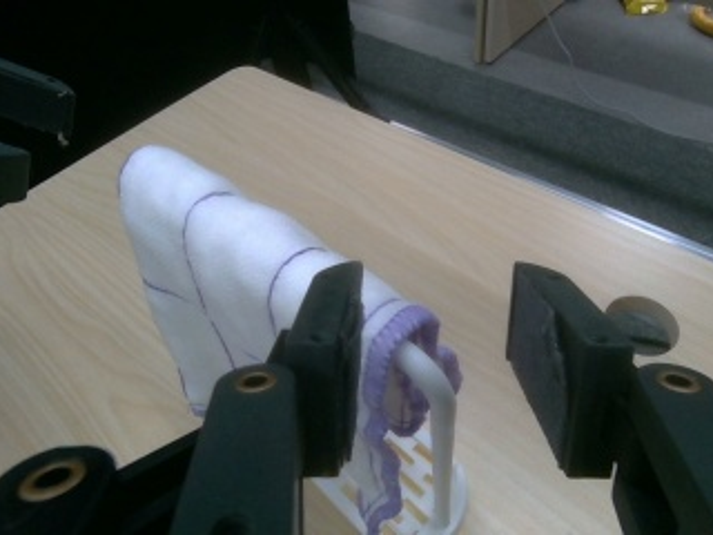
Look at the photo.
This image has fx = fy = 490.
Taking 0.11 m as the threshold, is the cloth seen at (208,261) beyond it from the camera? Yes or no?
Yes
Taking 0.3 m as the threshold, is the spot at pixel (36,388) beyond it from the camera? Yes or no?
Yes
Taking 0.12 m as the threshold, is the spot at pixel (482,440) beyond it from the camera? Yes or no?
Yes
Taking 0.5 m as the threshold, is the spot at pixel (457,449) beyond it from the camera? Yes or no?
No
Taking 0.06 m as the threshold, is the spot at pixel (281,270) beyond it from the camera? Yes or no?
Yes
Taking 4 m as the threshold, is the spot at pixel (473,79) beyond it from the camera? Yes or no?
No
